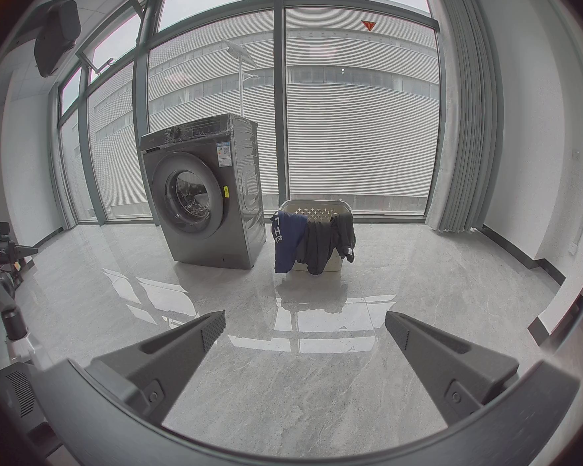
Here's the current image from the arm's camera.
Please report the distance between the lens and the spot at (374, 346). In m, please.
0.553 meters
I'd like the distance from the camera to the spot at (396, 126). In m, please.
1.196 meters
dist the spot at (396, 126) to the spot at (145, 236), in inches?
103.7 inches
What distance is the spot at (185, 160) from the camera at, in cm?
71.3 centimeters
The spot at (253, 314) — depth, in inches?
29.0 inches
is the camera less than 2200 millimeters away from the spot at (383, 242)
yes
